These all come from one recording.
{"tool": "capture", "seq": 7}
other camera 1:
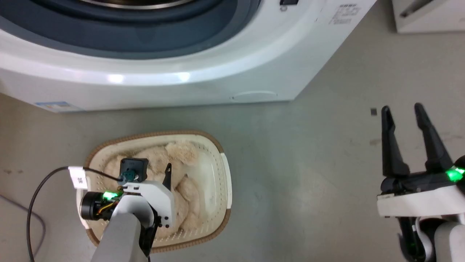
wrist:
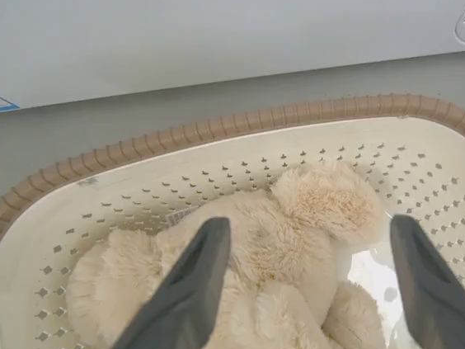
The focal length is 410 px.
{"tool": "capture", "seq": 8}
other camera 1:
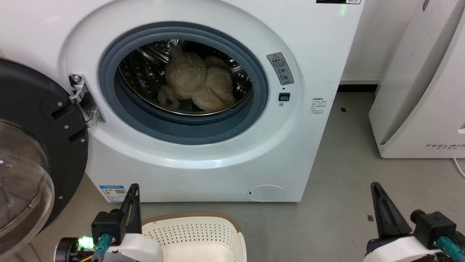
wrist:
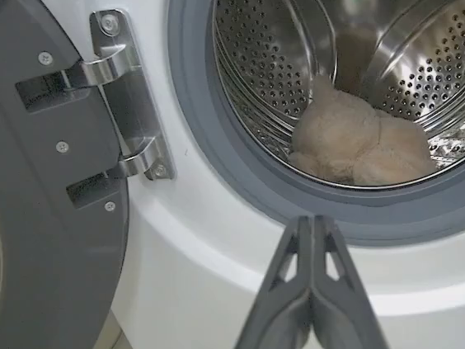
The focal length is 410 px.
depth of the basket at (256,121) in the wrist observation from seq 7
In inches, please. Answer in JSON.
{"result_in": 8.5}

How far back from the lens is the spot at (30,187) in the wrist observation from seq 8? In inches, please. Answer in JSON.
{"result_in": 11.7}

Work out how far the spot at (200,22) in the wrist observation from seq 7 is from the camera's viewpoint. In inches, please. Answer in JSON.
{"result_in": 11.0}

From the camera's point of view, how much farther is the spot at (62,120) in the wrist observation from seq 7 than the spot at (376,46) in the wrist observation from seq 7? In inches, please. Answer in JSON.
{"result_in": 3.7}

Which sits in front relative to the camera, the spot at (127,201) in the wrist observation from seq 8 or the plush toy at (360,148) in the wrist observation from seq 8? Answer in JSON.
{"result": "spot at (127,201) in the wrist observation from seq 8"}

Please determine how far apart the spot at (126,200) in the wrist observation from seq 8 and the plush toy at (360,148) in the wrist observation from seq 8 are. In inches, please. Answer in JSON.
{"result_in": 12.6}

